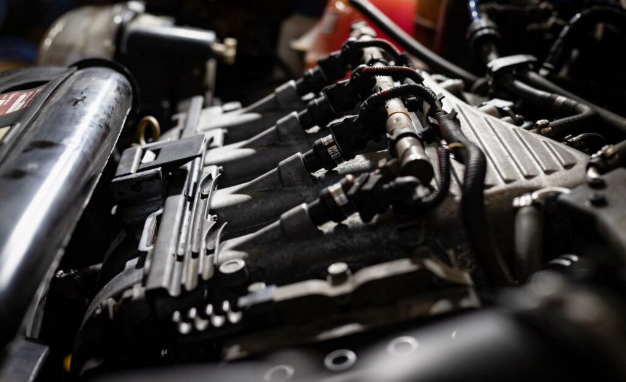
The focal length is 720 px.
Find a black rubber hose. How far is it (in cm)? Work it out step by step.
Position in the image: (475, 204)
Endpoints: (442, 110), (498, 285)
Span in pixels = √((498 - 442)² + (285 - 110)²) = 184 px
Physical span ≈ 15.2 cm
Depth = focal length × physical span / span in pixels = 720 × 15.2 / 184 = 59.5 cm
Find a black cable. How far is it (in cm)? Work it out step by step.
Position in the image: (556, 105)
Endpoints: (500, 79), (589, 126)
Span in pixels = √((589 - 500)² + (126 - 79)²) = 101 px
Physical span ≈ 11.1 cm
Depth = focal length × physical span / span in pixels = 720 × 11.1 / 101 = 79.1 cm
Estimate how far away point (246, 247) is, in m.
0.643
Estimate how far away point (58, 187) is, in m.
0.601
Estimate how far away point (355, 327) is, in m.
0.553
